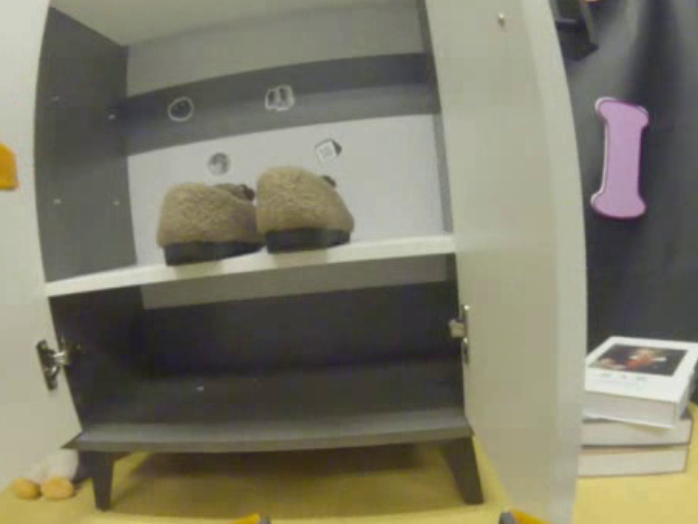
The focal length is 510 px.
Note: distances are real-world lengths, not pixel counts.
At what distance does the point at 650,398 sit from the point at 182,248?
0.554 meters

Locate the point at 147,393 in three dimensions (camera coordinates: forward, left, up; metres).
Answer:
(0.616, 0.281, -0.196)

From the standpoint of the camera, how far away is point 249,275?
725mm

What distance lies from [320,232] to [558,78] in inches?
10.96

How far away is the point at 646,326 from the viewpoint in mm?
918

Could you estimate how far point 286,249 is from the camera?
452mm

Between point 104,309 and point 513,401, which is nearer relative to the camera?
point 513,401

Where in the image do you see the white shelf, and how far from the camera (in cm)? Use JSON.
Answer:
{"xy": [377, 255], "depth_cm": 44.7}

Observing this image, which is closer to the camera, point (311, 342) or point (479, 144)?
point (479, 144)

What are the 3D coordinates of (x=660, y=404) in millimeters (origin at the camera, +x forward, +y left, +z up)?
(477, -370, -180)

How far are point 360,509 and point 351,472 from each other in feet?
0.287

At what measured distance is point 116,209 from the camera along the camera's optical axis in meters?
0.706

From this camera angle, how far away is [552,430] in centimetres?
23.3

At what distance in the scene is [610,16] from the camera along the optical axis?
2.824ft

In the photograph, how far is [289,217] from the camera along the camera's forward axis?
438 mm

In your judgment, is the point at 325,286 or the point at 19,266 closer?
the point at 19,266

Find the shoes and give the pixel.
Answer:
[254, 212]

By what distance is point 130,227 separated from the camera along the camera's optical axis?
74.7cm

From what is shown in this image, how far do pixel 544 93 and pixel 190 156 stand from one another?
64.7 cm
